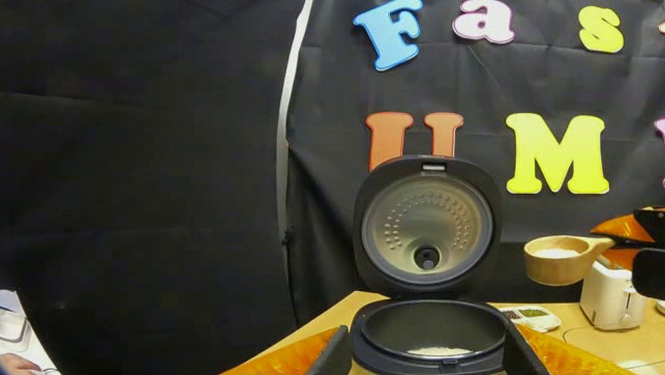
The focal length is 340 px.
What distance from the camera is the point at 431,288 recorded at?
1.466ft

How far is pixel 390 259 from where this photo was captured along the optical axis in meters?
0.47

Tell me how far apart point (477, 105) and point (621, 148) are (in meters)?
0.49

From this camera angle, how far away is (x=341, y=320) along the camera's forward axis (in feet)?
2.49

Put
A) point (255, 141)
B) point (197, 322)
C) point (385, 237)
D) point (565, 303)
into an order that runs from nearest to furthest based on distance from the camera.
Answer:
1. point (385, 237)
2. point (565, 303)
3. point (197, 322)
4. point (255, 141)

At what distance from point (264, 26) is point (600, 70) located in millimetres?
1191

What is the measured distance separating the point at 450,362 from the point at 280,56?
119.9 centimetres

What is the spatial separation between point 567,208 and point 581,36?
68.6 centimetres

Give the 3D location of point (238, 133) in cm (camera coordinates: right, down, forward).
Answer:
(-32.0, -19.5, 105.5)

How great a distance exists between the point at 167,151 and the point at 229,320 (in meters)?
0.61

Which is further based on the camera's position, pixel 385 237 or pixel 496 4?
pixel 496 4

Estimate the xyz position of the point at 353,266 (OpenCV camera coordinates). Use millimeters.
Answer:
(60, 303, 1095)

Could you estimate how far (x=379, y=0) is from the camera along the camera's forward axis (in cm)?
112.8

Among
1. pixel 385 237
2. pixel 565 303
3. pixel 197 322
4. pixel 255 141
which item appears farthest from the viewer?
pixel 255 141

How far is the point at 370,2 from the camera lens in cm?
114.6

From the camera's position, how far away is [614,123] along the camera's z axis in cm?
71.5

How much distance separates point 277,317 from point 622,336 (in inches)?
42.50

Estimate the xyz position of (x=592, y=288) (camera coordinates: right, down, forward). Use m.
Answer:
(0.581, 0.281, 0.559)

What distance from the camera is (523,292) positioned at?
31.87 inches

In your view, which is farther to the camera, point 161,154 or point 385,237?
point 161,154

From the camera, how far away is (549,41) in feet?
2.69

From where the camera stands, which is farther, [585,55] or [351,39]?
[351,39]

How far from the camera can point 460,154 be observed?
94.5 cm
